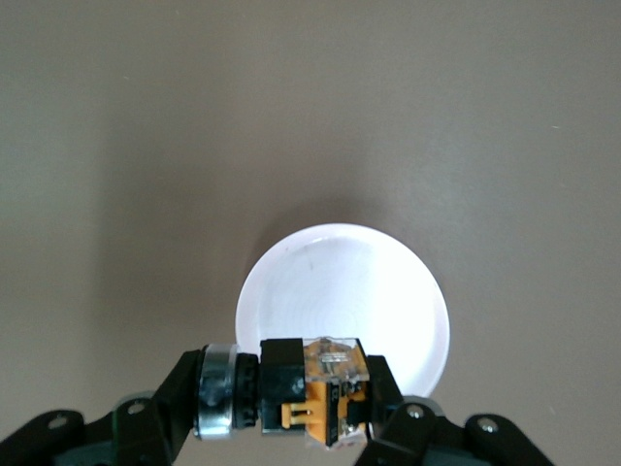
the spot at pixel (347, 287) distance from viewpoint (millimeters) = 337
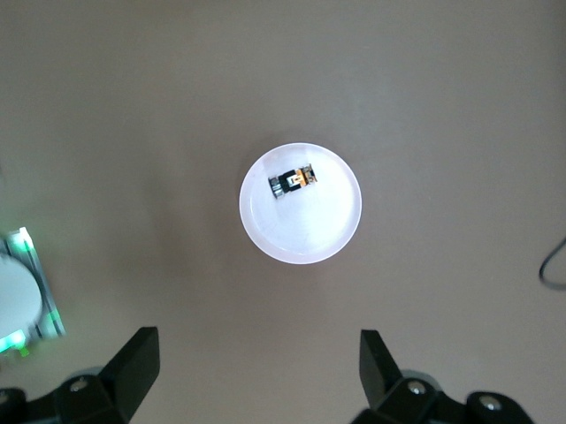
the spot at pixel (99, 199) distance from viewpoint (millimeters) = 569
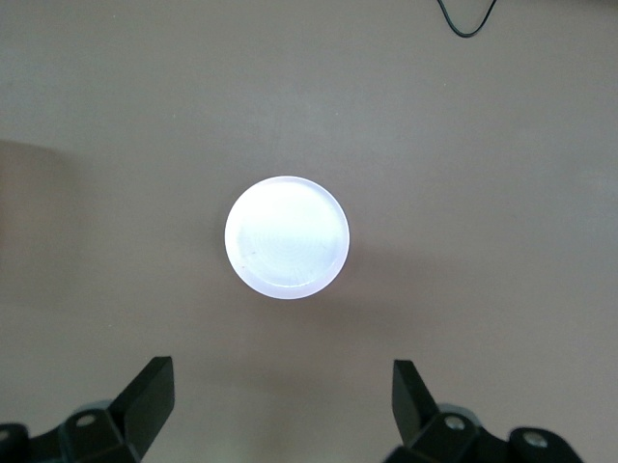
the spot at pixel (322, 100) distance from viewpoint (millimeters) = 546
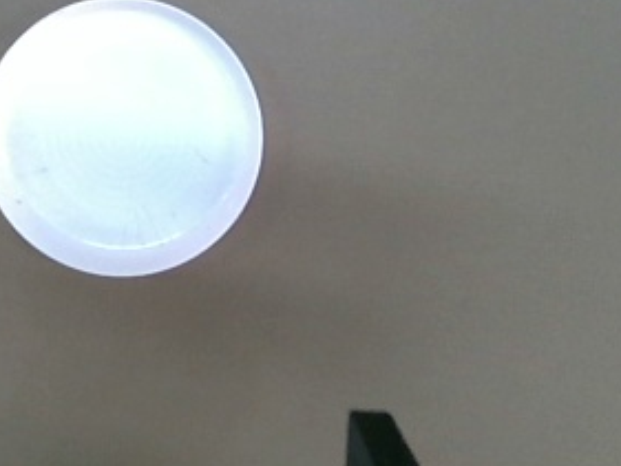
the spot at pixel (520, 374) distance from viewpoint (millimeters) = 647
